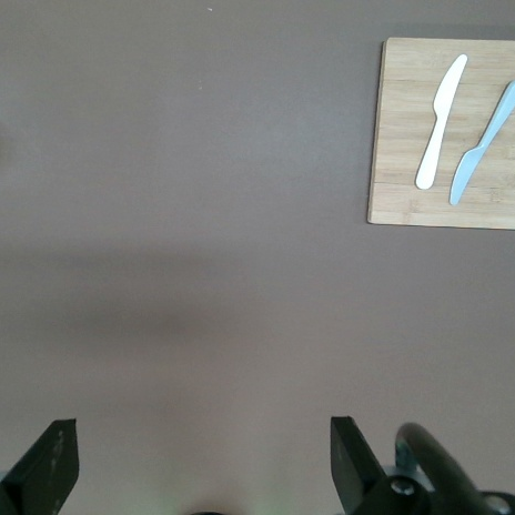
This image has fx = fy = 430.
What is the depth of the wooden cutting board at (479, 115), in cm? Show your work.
Real size ≈ 24.0 cm
Endpoints: (476, 226), (482, 40)
Size in pixels = √((482 − 476)² + (226 − 40)²) = 186 px
Depth = focal length × real size ÷ size in pixels = 430 × 24.0 ÷ 186 = 55.5 cm
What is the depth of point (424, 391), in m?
0.645
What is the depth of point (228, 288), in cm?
62.1
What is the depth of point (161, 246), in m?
0.612
